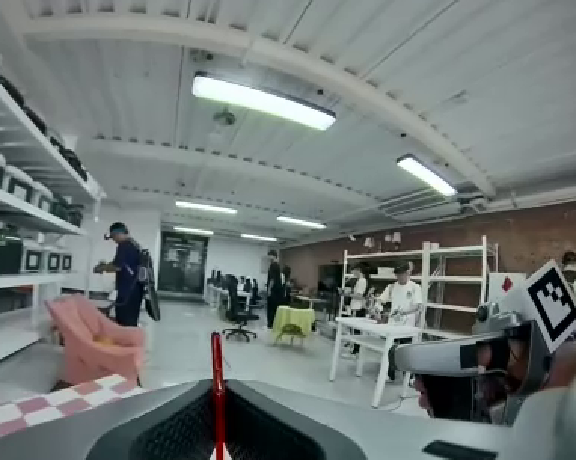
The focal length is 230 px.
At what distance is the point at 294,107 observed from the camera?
5.953 ft

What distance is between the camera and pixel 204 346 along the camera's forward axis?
3.020 meters

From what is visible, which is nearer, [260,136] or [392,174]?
[260,136]

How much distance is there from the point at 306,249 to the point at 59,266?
4931 millimetres

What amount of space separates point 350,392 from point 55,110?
4643 millimetres

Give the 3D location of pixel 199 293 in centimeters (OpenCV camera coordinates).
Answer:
(-198.7, 145.1, 481.2)

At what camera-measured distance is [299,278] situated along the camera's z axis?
17.868 ft

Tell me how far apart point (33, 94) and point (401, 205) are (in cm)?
553.9

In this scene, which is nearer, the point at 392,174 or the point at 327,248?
the point at 392,174

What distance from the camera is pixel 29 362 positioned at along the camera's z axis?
3.020 feet

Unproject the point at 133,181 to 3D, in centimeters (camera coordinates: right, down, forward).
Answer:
(-296.2, -107.6, 383.1)

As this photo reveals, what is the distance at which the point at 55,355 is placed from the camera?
121.9 cm

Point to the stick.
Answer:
[220,453]

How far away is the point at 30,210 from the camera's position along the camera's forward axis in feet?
2.518

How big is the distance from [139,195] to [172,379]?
12.729 feet

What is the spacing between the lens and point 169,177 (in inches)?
148.98

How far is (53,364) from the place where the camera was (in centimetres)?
107.9

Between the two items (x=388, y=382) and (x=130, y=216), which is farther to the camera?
(x=130, y=216)
